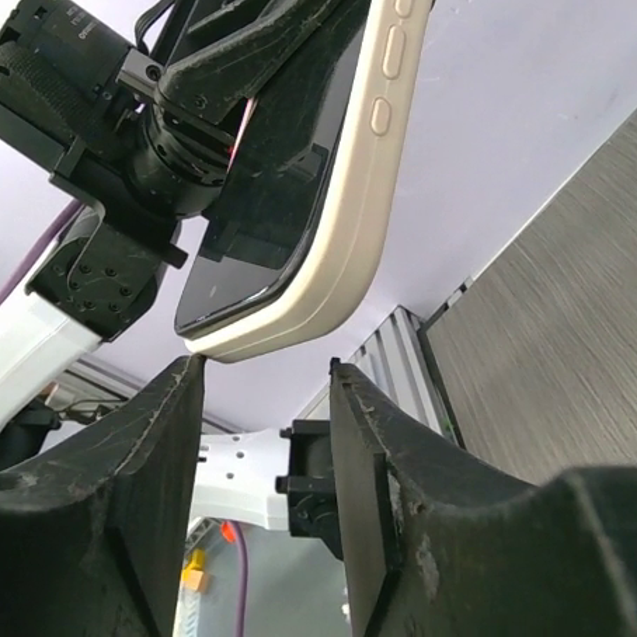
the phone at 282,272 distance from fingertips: 2.1 in
